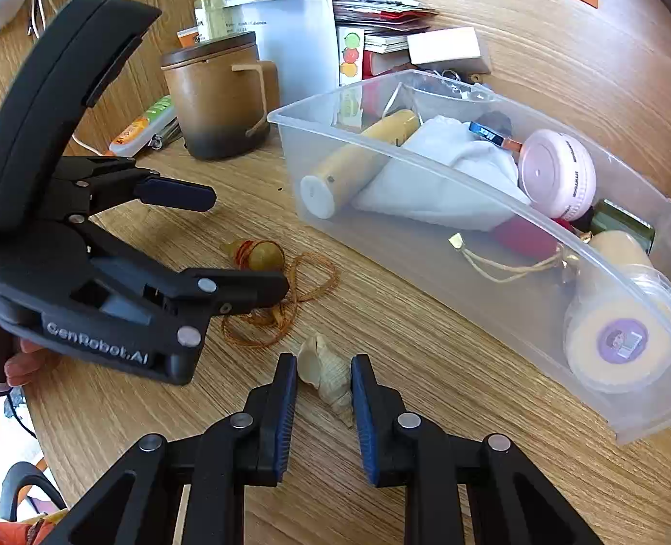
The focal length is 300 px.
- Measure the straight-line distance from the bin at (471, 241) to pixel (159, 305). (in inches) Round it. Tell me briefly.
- About 5 inches, straight-line.
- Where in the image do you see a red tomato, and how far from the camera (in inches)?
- I can't see the red tomato here.
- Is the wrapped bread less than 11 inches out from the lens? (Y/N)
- There isn't a wrapped bread in this view.
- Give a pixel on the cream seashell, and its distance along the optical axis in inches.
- (328, 374), 4 inches
